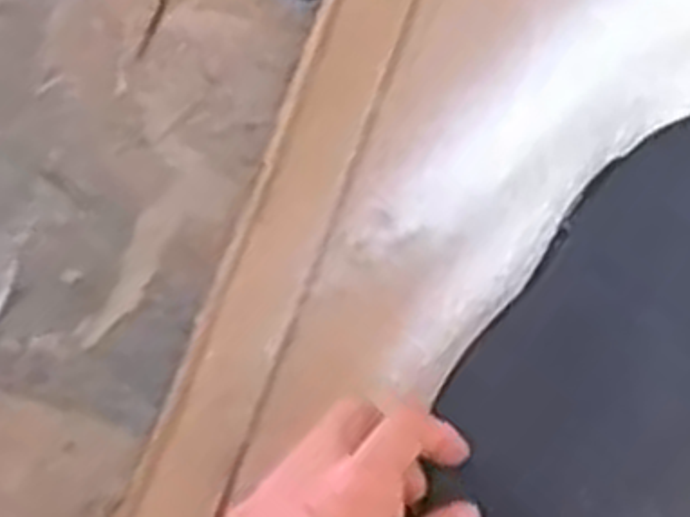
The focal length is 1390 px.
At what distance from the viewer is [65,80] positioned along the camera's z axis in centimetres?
73.5

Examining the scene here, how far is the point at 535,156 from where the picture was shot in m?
0.69

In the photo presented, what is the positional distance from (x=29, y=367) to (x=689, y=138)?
1.122 feet

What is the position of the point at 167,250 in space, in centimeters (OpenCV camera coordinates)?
(-8.8, -0.4, 71.0)

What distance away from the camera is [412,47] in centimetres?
71.4

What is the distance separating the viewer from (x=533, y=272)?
0.67 meters

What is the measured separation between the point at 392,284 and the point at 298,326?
5.0 centimetres

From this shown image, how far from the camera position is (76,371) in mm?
699

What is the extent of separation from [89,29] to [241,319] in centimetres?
17.8

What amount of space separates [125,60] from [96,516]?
230 millimetres

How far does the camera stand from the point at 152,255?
2.331ft

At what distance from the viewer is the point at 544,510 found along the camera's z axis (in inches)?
24.81

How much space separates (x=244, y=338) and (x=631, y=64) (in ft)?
0.78

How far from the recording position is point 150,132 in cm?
72.5

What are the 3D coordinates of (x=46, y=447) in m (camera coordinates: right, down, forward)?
(-0.142, 0.090, 0.694)

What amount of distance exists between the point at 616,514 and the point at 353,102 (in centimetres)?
24.3

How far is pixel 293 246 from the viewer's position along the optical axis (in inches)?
27.29

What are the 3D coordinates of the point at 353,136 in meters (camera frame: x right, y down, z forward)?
(0.004, -0.062, 0.705)
